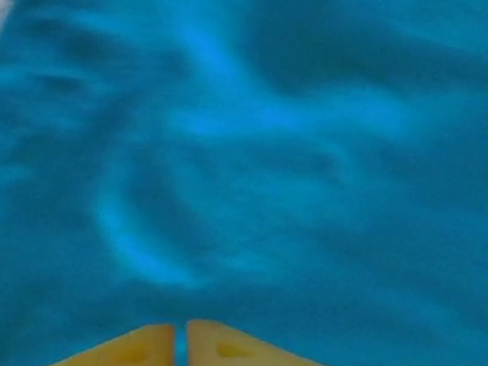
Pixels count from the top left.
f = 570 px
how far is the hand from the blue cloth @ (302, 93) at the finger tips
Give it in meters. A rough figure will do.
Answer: 0.09
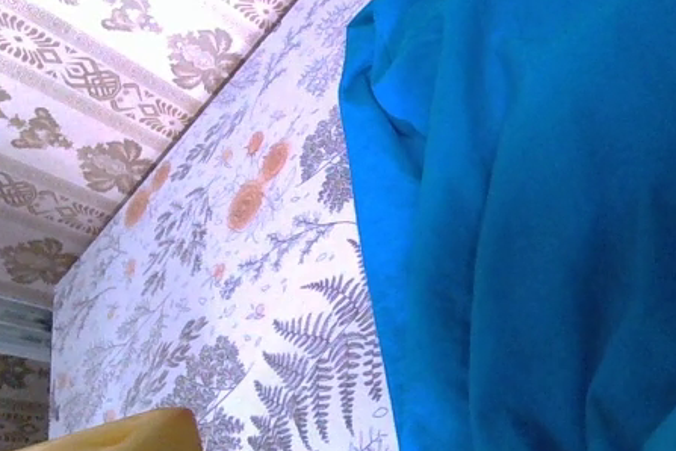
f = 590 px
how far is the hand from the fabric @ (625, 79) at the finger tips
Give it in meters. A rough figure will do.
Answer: 0.19
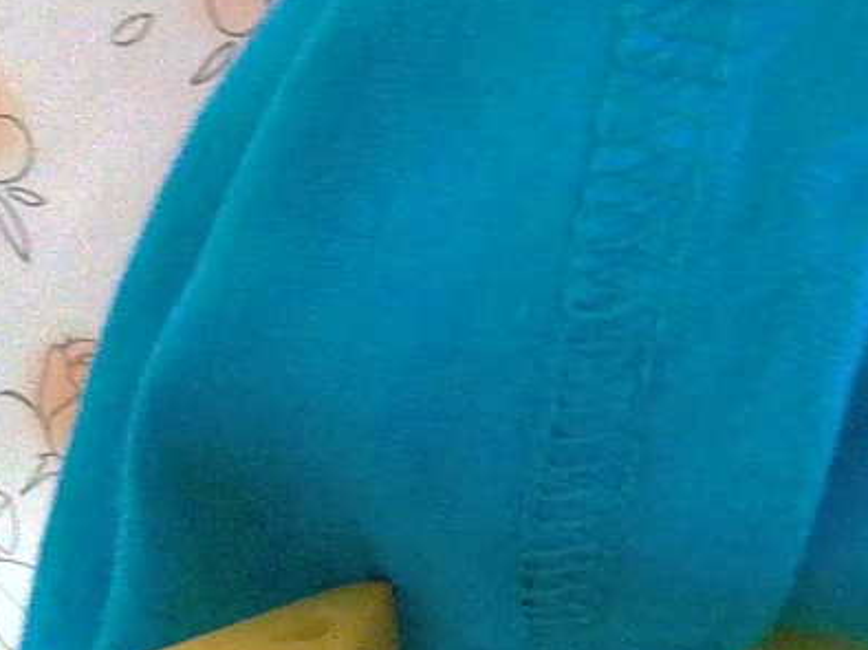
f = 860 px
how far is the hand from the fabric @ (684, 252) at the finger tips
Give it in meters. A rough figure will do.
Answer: 0.05
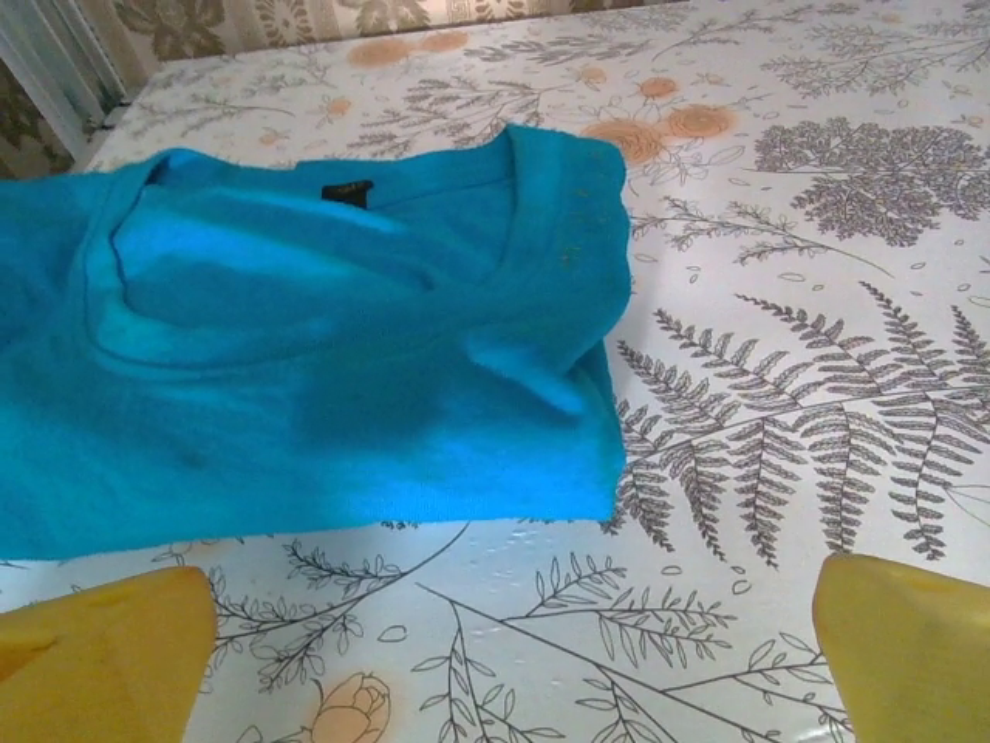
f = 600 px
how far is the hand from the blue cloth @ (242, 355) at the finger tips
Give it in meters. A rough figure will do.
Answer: 0.10
